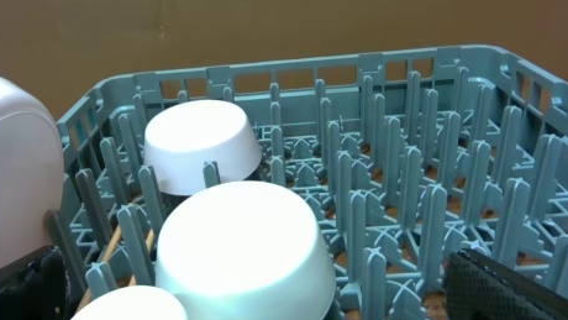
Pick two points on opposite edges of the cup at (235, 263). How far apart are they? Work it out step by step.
Actual size: about 10.3 cm
Edge pixels: (156, 263), (331, 263)
Size in pixels = 331 - 156 = 175 px
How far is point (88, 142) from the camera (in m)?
0.435
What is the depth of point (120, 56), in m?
0.599
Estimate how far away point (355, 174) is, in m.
0.387
